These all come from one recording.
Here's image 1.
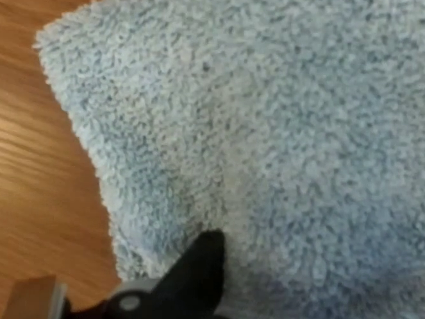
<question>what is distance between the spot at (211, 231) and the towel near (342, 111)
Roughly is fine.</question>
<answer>~5 cm</answer>
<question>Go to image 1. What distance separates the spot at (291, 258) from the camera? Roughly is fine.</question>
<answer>~13 cm</answer>
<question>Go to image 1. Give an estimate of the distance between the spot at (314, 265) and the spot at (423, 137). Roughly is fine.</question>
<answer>~5 cm</answer>
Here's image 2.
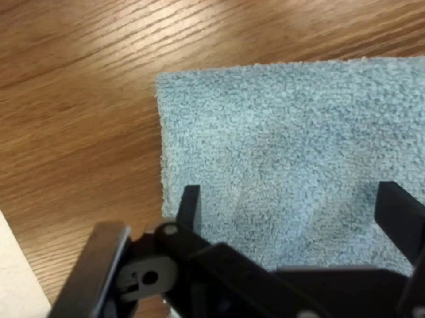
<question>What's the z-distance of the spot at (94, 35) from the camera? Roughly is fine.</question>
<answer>~18 cm</answer>
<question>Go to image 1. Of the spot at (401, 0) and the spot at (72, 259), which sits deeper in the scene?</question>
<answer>the spot at (72, 259)</answer>
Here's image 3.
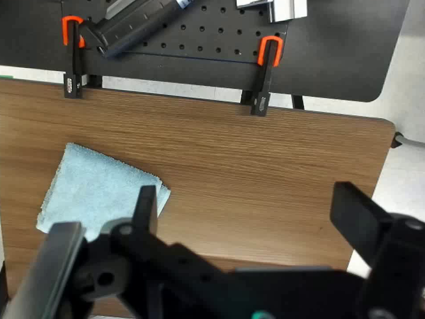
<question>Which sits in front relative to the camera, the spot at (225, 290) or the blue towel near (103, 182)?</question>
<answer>the spot at (225, 290)</answer>
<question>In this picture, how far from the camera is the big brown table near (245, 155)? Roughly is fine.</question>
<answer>~52 cm</answer>
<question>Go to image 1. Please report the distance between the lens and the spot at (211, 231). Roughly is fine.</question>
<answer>~14 cm</answer>
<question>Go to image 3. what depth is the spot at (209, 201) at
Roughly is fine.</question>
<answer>~54 cm</answer>
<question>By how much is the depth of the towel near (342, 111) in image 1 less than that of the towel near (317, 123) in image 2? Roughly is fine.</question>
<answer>3 cm</answer>
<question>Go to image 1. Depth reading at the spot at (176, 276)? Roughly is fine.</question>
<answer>~12 cm</answer>
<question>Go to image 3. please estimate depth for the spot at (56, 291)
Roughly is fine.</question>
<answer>~8 cm</answer>
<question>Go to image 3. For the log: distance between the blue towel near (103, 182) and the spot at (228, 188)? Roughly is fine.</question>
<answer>~20 cm</answer>
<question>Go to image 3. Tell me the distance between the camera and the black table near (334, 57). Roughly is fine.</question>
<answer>~46 cm</answer>
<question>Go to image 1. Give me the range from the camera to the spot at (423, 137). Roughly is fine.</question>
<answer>~12 cm</answer>
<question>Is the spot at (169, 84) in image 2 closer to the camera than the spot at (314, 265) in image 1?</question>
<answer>no</answer>
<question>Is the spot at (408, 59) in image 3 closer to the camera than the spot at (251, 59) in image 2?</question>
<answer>no</answer>
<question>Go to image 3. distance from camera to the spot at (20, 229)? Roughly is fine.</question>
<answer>~56 cm</answer>
